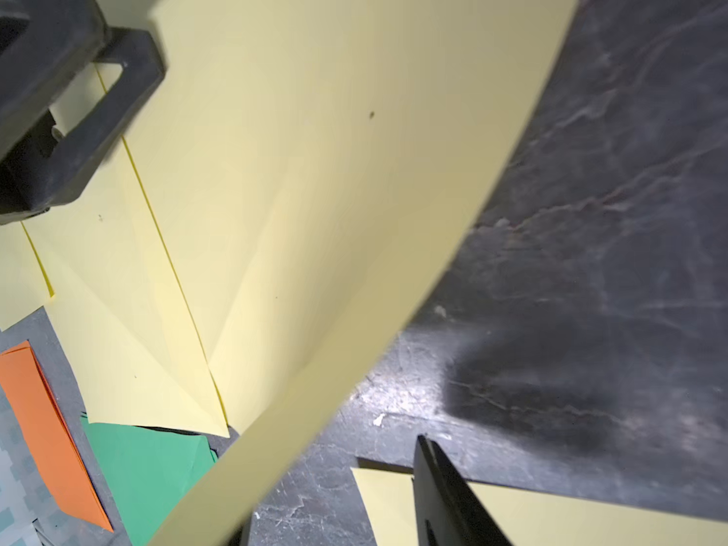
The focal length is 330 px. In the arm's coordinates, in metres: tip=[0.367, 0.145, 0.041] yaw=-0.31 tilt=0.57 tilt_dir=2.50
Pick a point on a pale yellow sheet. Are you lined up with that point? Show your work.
Pale yellow sheet: pixel (589, 545)
Where the gripper would land: (375, 410)
Error right in the image ≈ 0.067 m
Error up in the image ≈ -0.018 m
Image right, in the arm's axes = (cos(yaw), sin(yaw)) = (cos(-0.31), sin(-0.31)) = (0.952, -0.305)
Image up, in the arm's axes = (-sin(yaw), cos(yaw)) = (0.305, 0.952)
Move = error right × image right + error up × image up = 0.067 × (0.952, -0.305) + (-0.018) × (0.305, 0.952) = (0.058, -0.038) m
Target = tip + move = (0.367, 0.145) + (0.058, -0.038) = (0.425, 0.107) m
Distance to move = √(0.058² + (-0.038)²) = 0.069 m
Lined up (within 0.02 m)? 0.069 ≥ 0.02, so no
